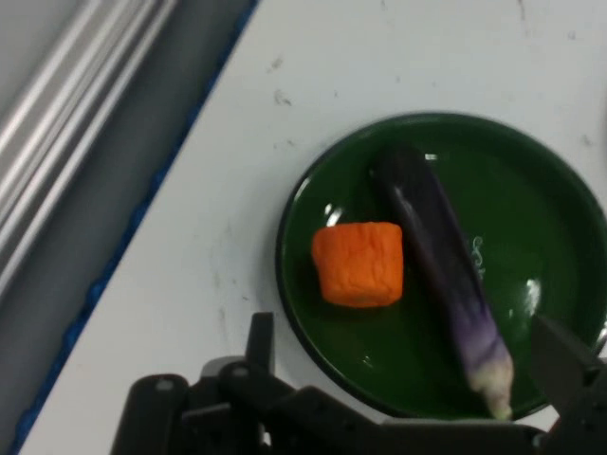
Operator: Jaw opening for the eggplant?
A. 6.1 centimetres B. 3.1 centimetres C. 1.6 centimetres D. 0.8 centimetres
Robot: B
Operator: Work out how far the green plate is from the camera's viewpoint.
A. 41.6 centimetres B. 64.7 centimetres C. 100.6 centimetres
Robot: A
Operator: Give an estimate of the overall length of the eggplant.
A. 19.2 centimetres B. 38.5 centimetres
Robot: A
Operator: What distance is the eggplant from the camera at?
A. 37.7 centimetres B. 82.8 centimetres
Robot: A
